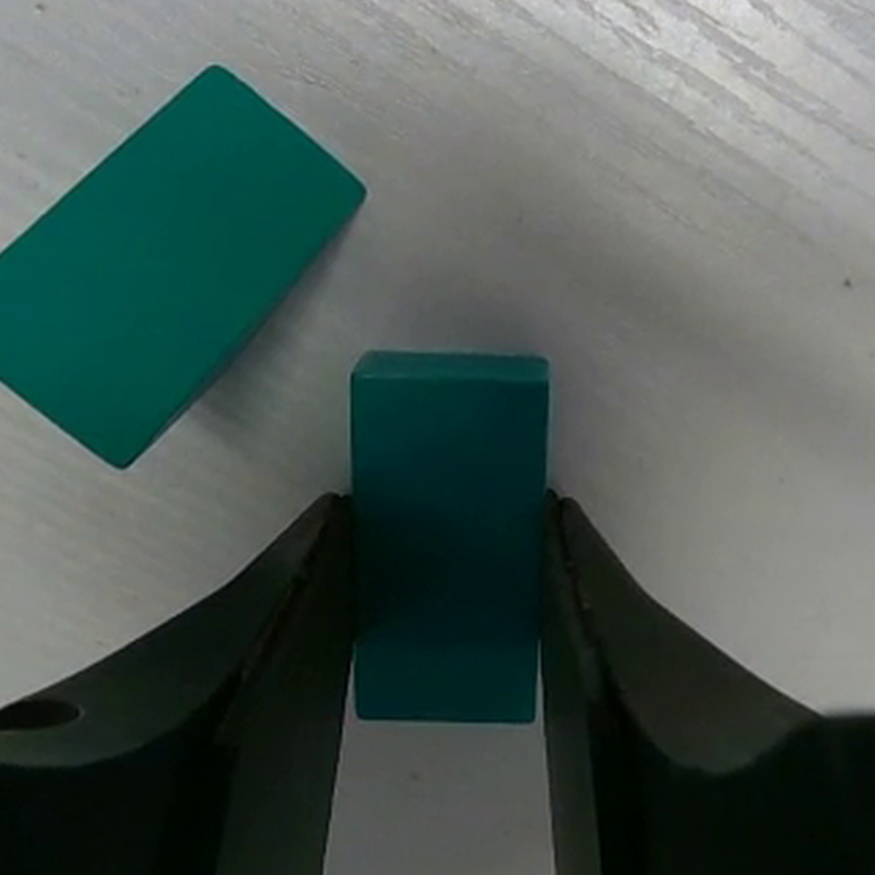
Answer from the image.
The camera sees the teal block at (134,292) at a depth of 12 cm.
